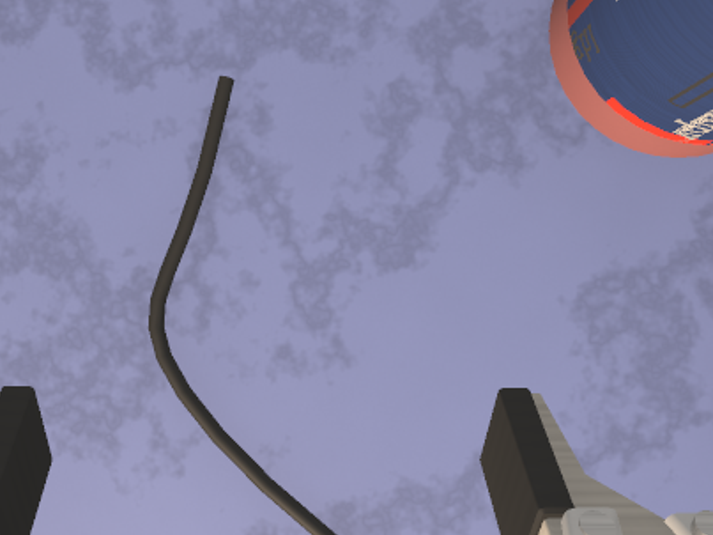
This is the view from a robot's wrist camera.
[request] What's the distance to the point at (229, 105) from the camera position in meters?
[reply] about 0.185 m
[request] Find out if the point at (505, 15) is farther than 0.4 m from the camera
(Y/N)
[reply] N
[request] What's the range from the camera to the point at (409, 119) in meters?
[reply] about 0.186 m
